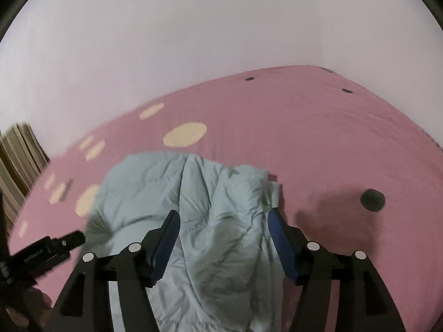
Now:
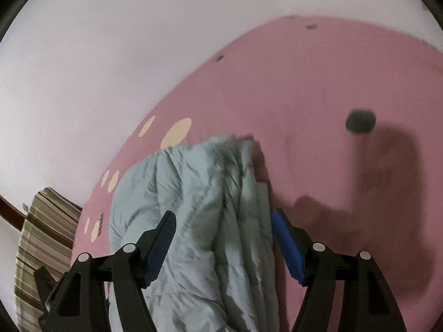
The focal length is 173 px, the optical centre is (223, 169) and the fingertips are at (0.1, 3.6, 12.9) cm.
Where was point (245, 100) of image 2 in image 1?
[272, 134]
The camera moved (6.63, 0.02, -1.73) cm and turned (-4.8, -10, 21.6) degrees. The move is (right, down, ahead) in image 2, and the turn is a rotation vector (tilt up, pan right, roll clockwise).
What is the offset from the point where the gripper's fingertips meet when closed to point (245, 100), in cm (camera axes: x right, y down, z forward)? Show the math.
Same point in image 1: (272, 134)
Lens distortion: small
Without the rotation = (272, 134) rotated by (4.8, 10, -21.6) degrees = (287, 93)
Parallax in x = 287 - 245 = 42 px
Pixels from centre = 287 - 223 = 64 px
Depth = (focal length × move right - pixels from centre × move ahead) / parallax = (173 × 6.63 - 64 × (-1.73)) / 42 = (1146.99 - (-110.72)) / 42 = 1257.71 / 42 = 29.9 cm
Right of the camera ≈ 4.0 cm
Down from the camera ≈ -12.9 cm
From the fingertips = (right, down, depth) - fingertips = (4.0, -12.9, 29.9) - (0.1, 3.6, 12.9) = (3.9, -16.5, 17.0) cm
Between the fingers? no
